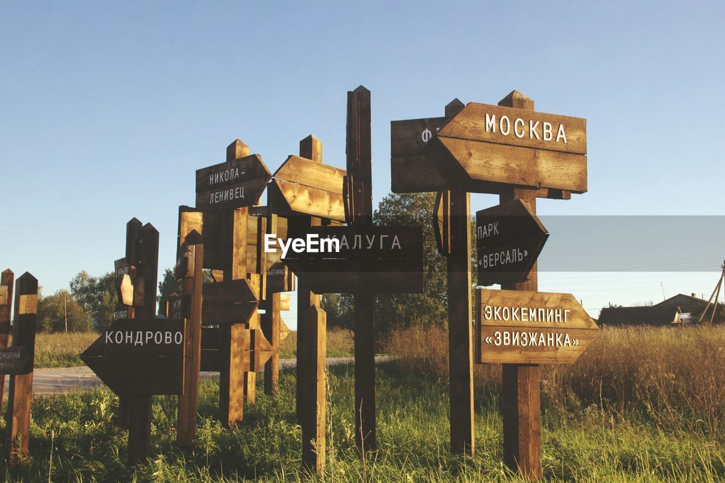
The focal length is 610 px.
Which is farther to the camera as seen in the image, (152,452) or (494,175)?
(152,452)

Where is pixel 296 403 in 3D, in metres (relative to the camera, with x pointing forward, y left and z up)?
(6.20, 0.67, -1.66)

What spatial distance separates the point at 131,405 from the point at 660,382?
6891mm

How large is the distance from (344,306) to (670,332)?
1453cm

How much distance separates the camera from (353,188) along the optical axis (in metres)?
4.54

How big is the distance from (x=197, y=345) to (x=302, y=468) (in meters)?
2.05

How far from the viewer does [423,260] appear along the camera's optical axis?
4.12 metres

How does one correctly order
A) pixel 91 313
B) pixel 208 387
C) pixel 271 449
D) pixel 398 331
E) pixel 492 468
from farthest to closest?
1. pixel 91 313
2. pixel 398 331
3. pixel 208 387
4. pixel 271 449
5. pixel 492 468

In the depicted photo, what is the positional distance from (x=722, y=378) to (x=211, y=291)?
20.9 feet

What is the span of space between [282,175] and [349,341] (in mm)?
20816

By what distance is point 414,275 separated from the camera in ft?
13.7

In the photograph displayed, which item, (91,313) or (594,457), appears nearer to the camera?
(594,457)

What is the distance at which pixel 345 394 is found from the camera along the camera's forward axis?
8.01 metres

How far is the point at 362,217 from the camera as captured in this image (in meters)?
4.47

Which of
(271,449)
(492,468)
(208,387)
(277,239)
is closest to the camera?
(492,468)

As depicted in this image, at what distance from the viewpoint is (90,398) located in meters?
7.89

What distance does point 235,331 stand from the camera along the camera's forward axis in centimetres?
657

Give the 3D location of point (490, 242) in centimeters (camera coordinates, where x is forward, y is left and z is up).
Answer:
(397, -83, -1)

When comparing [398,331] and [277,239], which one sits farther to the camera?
[398,331]

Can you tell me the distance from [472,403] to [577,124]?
208 cm

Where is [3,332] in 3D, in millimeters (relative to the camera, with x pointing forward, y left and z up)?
(6747, 4003, -1018)

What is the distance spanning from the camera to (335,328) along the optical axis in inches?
1267

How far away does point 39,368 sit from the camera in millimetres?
16044
